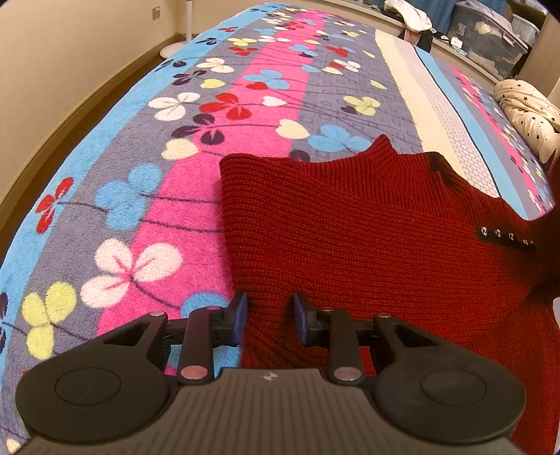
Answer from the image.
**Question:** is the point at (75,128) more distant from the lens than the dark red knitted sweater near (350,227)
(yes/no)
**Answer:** yes

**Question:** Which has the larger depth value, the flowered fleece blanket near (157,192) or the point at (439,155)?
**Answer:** the point at (439,155)

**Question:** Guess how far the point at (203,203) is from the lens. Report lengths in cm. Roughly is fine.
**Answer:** Somewhere near 22 cm.

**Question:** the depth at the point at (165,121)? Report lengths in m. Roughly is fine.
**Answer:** 0.27 m from the camera.

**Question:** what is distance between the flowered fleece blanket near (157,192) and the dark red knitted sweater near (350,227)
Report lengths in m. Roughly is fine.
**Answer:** ~0.17 m

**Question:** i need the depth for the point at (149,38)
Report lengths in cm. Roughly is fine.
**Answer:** 116 cm or so.

